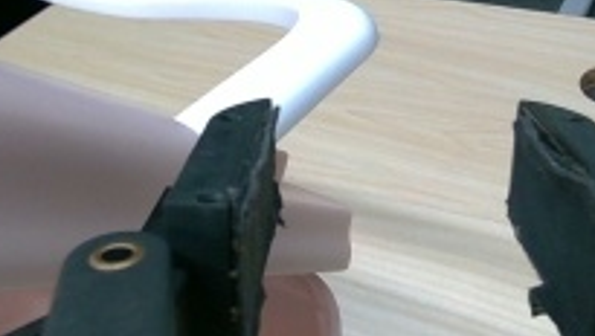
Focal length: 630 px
Question: Which sits closer to the camera, point (367, 230) or point (213, 262), in this frame?
a. point (367, 230) b. point (213, 262)
Answer: b

Question: Which sits closer to the camera, point (555, 198) or point (306, 325), in this frame?
a. point (555, 198) b. point (306, 325)
Answer: a

Question: Which sits closer to the camera, point (126, 50) or point (477, 149), in this frame?
a. point (477, 149) b. point (126, 50)
Answer: a

Question: Depth reading at point (372, 175)?
a. 65.4 cm b. 40.6 cm
Answer: b

Question: Estimate the true distance between point (477, 149) and point (555, 198).
a. 33.1 cm b. 18.0 cm
Answer: a

